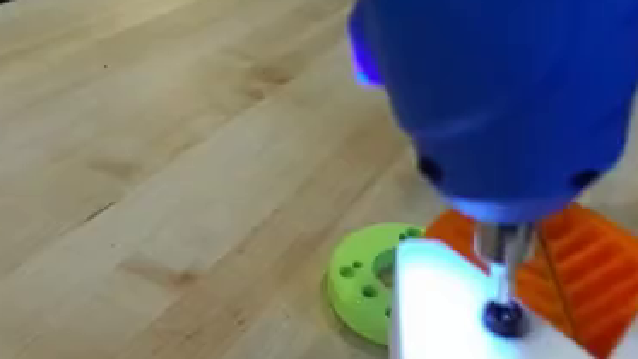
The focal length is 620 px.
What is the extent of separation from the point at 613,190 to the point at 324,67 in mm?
288

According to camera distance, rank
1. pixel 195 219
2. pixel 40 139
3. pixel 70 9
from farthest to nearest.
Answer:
pixel 70 9 > pixel 40 139 > pixel 195 219

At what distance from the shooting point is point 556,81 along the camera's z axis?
8.0 centimetres

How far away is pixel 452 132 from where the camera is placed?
91 mm

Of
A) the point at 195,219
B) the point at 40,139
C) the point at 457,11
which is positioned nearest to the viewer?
the point at 457,11

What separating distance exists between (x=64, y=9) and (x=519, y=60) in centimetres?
67.0

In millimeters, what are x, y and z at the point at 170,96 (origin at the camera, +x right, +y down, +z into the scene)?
(-126, -71, 542)

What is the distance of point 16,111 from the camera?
505 mm

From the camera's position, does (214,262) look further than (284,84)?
No

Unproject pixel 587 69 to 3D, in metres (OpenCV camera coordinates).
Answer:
(0.036, -0.015, 0.080)

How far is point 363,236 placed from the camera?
0.39 meters

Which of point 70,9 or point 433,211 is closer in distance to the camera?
point 433,211

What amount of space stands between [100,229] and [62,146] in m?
0.10

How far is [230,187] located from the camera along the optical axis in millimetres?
451

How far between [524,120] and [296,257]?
0.32 meters

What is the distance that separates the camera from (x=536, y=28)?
0.249 feet

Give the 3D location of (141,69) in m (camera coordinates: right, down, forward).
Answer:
(-0.160, -0.100, 0.576)

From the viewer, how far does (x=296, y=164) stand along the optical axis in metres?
0.48

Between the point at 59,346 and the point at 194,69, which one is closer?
the point at 59,346

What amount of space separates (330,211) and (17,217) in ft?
0.66

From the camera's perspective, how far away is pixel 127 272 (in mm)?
380

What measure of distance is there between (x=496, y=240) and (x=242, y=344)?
0.778 ft

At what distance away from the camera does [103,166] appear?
45.9 cm
